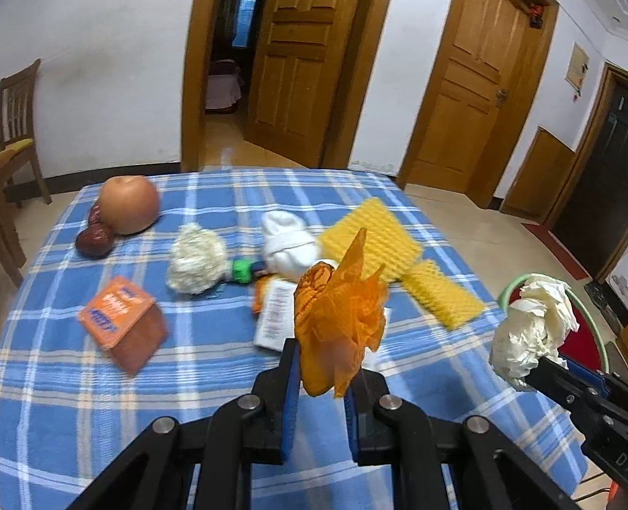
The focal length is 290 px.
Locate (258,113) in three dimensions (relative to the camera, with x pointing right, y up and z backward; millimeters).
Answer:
(-444, 1120, -2024)

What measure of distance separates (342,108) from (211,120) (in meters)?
1.82

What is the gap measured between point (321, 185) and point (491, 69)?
6.967ft

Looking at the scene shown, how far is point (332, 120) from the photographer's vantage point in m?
1.63

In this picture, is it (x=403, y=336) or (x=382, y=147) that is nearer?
(x=403, y=336)

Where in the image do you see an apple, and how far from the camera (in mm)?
(129, 205), 251 mm

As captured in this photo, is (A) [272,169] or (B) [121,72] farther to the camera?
(B) [121,72]

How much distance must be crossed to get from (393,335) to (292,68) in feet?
6.48

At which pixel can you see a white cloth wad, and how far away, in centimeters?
(288, 244), 23.7 centimeters

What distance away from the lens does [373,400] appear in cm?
7.7

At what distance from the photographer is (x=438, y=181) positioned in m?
2.10

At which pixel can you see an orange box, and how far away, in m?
(121, 321), 0.150 m

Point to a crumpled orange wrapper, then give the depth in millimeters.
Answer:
(339, 325), 86 millimeters

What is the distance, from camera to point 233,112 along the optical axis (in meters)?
2.98

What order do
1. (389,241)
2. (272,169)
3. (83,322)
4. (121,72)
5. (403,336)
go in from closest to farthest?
1. (83,322)
2. (403,336)
3. (389,241)
4. (272,169)
5. (121,72)

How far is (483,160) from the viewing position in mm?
1998

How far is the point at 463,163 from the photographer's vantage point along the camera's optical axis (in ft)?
6.66

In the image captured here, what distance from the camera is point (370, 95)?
1.39m

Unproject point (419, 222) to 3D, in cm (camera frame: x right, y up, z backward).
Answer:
(15.5, 4.9, -39.9)

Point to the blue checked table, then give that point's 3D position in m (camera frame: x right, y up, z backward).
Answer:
[96,399], at (-0.158, -0.099, -0.139)

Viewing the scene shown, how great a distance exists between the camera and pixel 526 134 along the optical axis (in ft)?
5.43

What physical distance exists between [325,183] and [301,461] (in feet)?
1.25
